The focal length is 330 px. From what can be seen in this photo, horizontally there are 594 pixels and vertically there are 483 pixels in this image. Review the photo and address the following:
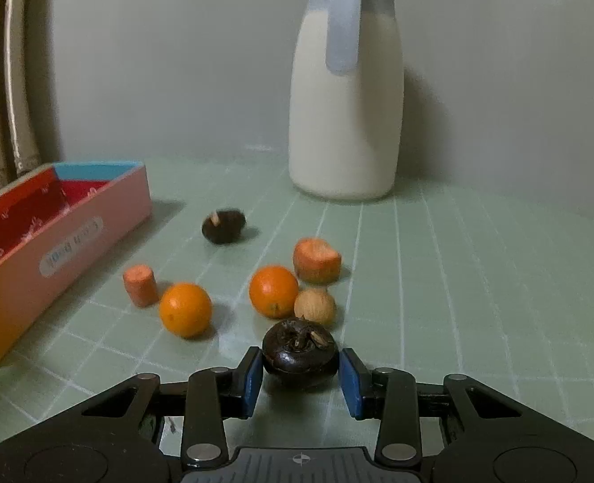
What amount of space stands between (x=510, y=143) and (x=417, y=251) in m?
0.296

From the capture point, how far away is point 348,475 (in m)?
0.048

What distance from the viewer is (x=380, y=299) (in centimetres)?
22.6

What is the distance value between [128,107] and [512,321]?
0.667m

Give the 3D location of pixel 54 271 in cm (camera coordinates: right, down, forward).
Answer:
(-18.9, 1.8, 20.9)

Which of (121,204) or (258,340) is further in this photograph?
(121,204)

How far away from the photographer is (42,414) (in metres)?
0.128

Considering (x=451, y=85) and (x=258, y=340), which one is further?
(x=451, y=85)

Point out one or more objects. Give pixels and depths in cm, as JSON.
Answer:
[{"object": "dark round mangosteen-like fruit", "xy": [300, 354], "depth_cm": 13.1}, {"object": "green gridded mat", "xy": [480, 288], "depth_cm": 23.8}]

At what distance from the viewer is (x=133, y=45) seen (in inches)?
18.91

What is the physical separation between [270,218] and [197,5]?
403mm

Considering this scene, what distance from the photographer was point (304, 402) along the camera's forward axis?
0.154 m

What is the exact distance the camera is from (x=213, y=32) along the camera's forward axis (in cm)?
44.7

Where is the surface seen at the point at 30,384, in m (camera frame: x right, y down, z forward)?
(-0.169, 0.083, 0.144)

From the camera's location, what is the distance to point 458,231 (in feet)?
1.046

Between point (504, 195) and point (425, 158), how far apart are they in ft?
0.441

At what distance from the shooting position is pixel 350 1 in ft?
0.760

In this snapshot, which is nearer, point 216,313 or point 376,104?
point 216,313
